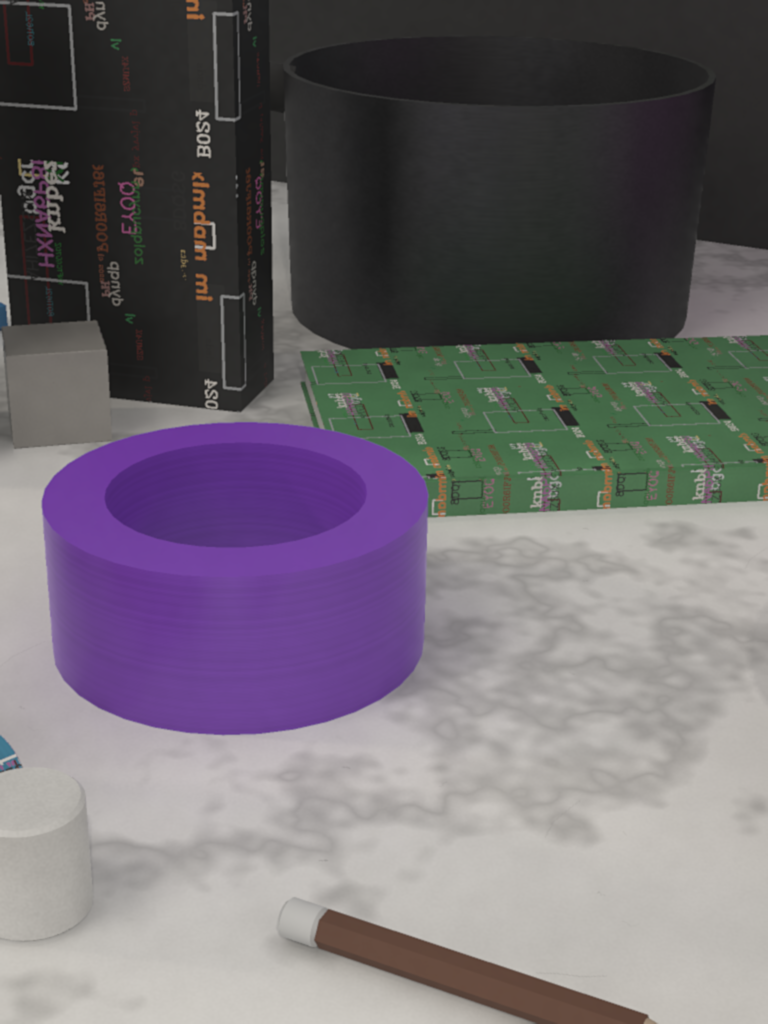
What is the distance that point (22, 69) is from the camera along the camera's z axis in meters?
0.63

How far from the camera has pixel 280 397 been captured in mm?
685

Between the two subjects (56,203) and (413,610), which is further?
(56,203)

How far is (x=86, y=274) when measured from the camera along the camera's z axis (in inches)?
26.01

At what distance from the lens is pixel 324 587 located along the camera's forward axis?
0.43m

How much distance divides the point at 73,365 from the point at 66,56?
11.9 centimetres

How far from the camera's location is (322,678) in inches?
17.52

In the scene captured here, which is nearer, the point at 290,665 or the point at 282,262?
the point at 290,665

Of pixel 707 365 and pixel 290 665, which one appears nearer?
pixel 290 665

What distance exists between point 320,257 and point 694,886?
42.2 centimetres

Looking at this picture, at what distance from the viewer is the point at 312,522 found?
1.688 ft

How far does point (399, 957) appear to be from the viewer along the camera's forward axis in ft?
1.16

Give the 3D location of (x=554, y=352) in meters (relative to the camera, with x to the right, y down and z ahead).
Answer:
(0.073, -0.068, 0.698)

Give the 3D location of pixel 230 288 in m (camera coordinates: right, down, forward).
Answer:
(-0.061, -0.088, 0.646)

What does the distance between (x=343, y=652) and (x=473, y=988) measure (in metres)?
0.12

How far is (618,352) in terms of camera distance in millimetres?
699

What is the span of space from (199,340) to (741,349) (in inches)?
9.18
